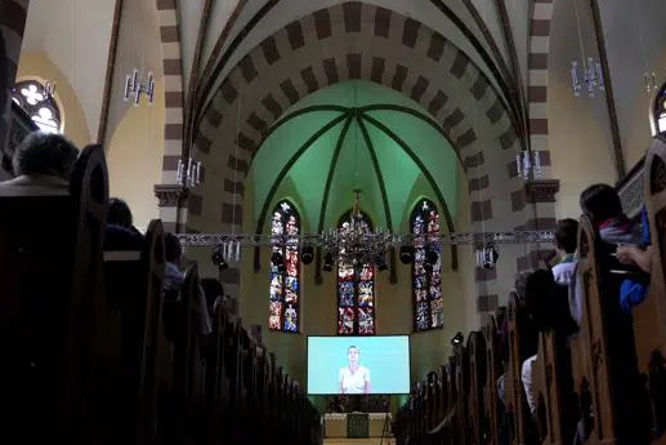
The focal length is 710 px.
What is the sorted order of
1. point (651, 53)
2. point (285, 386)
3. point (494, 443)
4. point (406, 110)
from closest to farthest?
point (494, 443)
point (285, 386)
point (651, 53)
point (406, 110)

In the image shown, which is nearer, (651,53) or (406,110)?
(651,53)

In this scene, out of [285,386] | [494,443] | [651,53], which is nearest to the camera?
[494,443]

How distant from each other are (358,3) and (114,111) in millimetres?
5932

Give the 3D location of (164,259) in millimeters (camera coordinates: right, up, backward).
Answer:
(-786, -173, -3326)

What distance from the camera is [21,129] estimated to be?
879cm

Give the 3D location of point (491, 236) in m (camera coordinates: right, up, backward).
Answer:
(3.22, -0.28, -14.45)

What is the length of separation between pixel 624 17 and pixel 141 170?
10.6 m

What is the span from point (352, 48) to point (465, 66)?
270 cm

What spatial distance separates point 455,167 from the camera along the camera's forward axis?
70.4 feet

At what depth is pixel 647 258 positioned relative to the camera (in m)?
2.87

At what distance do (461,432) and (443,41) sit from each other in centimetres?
1072

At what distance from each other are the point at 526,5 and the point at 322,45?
4.85m

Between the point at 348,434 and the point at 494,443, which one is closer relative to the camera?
the point at 494,443

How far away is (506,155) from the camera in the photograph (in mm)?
15081

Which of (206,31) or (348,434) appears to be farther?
(348,434)

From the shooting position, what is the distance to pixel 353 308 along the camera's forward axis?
77.0 feet

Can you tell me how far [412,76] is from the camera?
54.4ft

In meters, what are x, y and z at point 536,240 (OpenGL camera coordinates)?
(3.91, -0.34, -13.63)

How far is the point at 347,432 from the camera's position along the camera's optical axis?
20.6 m

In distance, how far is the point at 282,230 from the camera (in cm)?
2270

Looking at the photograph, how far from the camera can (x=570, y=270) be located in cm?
409

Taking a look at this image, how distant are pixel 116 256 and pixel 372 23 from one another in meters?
14.0
